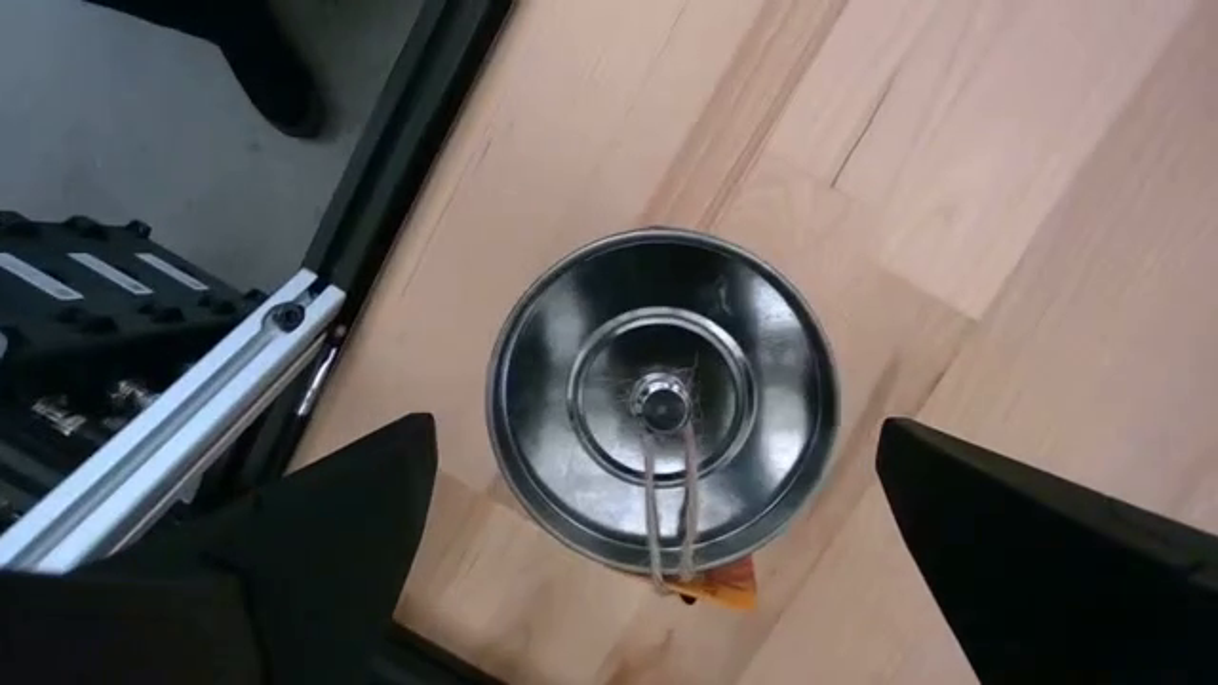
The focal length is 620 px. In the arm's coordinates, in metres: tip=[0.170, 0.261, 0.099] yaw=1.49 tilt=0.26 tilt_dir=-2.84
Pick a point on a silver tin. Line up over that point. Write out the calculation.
Silver tin: at (663, 402)
Going straight down, the gripper lands at: (667, 416)
Offset right in the picture ≈ -0.001 m
Offset up in the picture ≈ 0.002 m
Picture right, in the arm's axes = (cos(yaw), sin(yaw)) = (cos(1.49), sin(1.49)) = (0.081, 0.997)
Picture up, in the arm's axes = (-sin(yaw), cos(yaw)) = (-0.997, 0.081)
Move = offset right × picture right + offset up × picture up = -0.001 × (0.081, 0.997) + 0.002 × (-0.997, 0.081) = (-0.002, -0.001) m
Goal = tip + move = (0.170, 0.261) + (-0.002, -0.001) = (0.168, 0.260) m
Length of the move = √((-0.002)² + (-0.001)²) = 0.002 m
Lined up before moving (within 0.02 m)? 0.002 < 0.02, so yes
